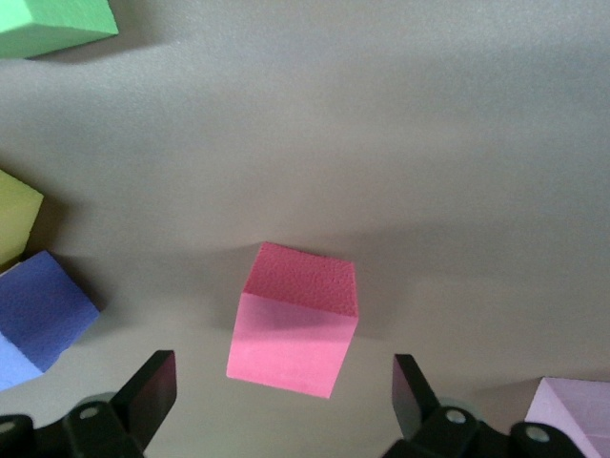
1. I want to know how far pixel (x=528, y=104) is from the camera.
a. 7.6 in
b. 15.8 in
a.
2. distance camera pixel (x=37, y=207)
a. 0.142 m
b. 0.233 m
b.
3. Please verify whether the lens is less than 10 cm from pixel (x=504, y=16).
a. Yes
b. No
b.
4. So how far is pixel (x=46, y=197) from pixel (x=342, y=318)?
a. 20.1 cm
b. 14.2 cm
a.
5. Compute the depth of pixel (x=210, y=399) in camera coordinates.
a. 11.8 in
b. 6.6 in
a.
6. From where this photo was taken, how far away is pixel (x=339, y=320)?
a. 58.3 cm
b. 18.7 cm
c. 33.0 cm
b.
